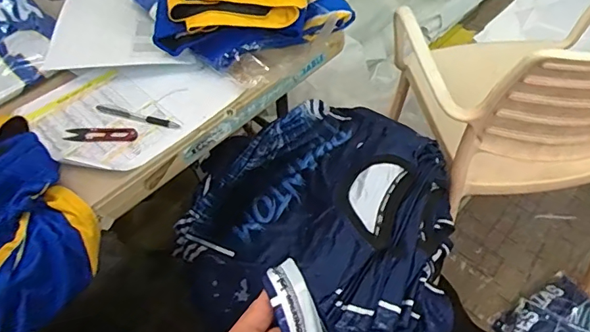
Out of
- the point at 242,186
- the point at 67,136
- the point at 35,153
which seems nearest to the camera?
the point at 35,153

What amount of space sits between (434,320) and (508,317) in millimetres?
567

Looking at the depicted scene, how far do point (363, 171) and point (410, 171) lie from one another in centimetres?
7.9

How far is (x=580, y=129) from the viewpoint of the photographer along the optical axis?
2.686 feet

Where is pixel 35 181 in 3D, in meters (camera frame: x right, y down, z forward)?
(-0.310, 0.018, 0.592)

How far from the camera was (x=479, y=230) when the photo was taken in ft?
4.424

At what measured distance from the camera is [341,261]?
0.729 meters

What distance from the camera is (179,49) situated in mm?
724

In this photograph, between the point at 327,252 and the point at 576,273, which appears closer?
the point at 327,252

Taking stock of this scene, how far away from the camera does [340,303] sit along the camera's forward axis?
2.325ft

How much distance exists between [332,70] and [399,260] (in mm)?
708

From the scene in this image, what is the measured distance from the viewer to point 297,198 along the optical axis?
84.0 cm

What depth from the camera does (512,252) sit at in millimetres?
1309

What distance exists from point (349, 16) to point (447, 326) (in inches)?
20.49

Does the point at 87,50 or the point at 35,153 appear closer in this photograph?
the point at 35,153

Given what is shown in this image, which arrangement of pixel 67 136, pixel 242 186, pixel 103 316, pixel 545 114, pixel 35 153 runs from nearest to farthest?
pixel 35 153
pixel 67 136
pixel 545 114
pixel 242 186
pixel 103 316

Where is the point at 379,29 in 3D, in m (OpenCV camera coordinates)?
(0.284, -0.461, 1.586)

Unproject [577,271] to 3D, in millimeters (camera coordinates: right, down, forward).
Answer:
(776, 289, 1285)

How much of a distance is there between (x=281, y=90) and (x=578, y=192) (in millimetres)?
1099

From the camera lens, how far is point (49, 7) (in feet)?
2.750

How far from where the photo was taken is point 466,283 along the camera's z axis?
1.277 m

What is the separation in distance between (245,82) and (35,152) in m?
0.283
